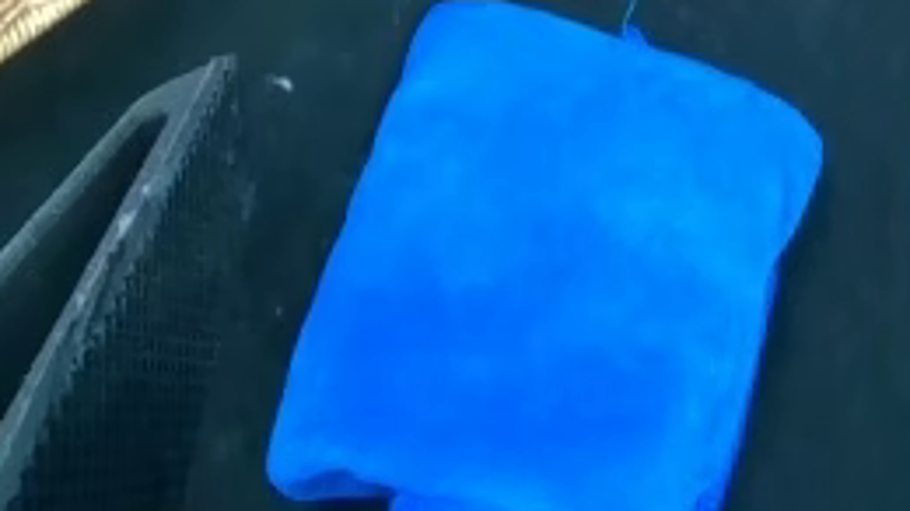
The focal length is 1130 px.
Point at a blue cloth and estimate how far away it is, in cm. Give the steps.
Pixel: (547, 292)
Opposite edges: (345, 229), (757, 353)
Apparent span = sqrt((757 - 345)^2 + (353 - 229)^2) = 430 px
Physical span ≈ 11.4 cm
Distance from the camera = focal length * physical span / apparent span = 1130 * 11.4 / 430 = 30.0 cm
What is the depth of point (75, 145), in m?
0.324
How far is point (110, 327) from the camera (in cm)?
8.6
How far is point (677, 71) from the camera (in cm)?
33.5
